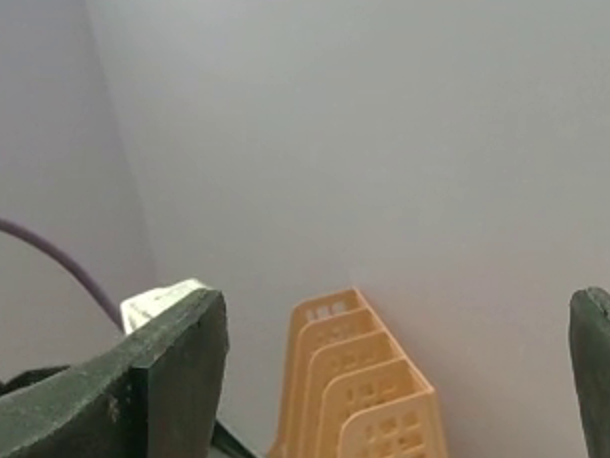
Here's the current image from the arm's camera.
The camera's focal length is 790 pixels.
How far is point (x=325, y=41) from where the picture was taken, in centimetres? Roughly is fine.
89 centimetres

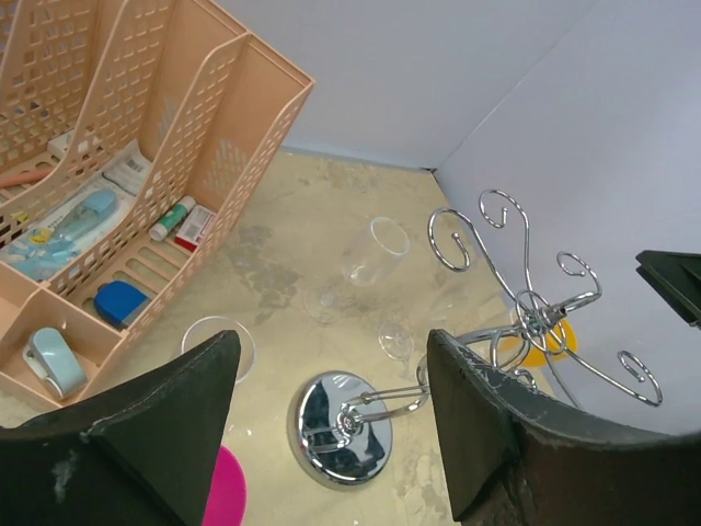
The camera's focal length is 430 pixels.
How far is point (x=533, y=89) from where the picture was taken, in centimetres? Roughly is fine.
90 centimetres

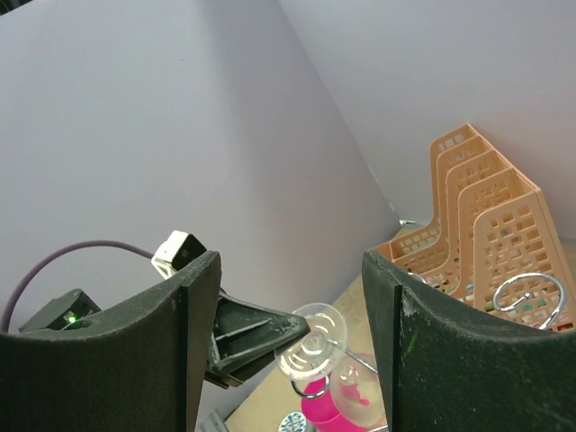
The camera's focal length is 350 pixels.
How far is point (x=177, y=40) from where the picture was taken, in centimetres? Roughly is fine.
77 centimetres

